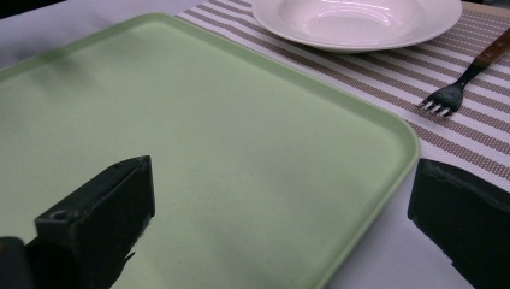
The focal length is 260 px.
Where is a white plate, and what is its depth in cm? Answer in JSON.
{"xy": [348, 27], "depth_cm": 29.7}
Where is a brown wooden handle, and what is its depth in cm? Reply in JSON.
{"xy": [487, 53], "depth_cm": 23.3}
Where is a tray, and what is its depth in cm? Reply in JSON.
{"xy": [284, 159], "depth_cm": 18.6}
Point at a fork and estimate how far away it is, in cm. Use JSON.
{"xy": [442, 104], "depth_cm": 21.0}
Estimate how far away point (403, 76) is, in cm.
24.2
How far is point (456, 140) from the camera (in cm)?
18.7
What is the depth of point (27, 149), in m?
0.22
